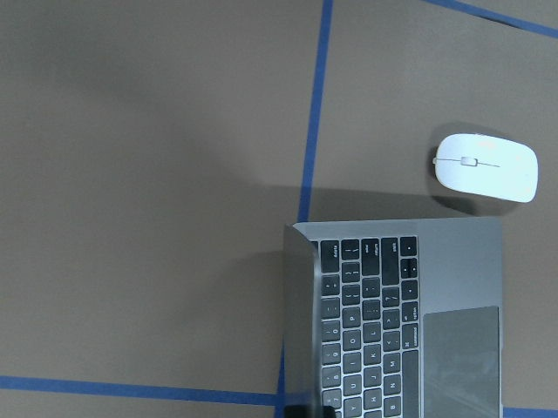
deeper of the point at [53, 63] and the point at [312, 311] - the point at [53, 63]
the point at [312, 311]–the point at [53, 63] distance - 29.9 cm
larger camera distance the point at [349, 269] or the point at [470, 23] - the point at [470, 23]
lens-to-point at [335, 357] distance - 30.4 cm
